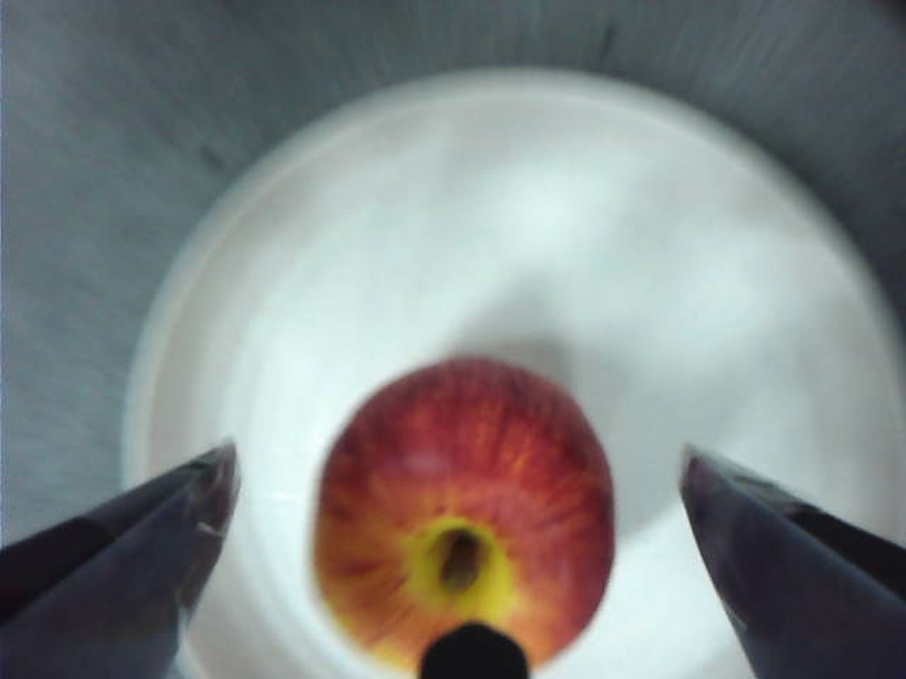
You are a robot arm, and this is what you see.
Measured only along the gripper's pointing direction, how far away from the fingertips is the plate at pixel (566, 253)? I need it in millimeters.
Only counting the approach direction, the plate at pixel (566, 253) is forward of the fingertip plane by 56 millimeters.
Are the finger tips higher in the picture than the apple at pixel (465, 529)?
Yes.
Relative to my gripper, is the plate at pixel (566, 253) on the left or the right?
In the photo, the plate at pixel (566, 253) is found to the right of the gripper.
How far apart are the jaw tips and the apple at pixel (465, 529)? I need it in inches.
The Euclidean distance from the gripper fingertips to the apple at pixel (465, 529) is 0.6 inches.
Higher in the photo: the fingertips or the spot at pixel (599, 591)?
The fingertips are higher in the photo.
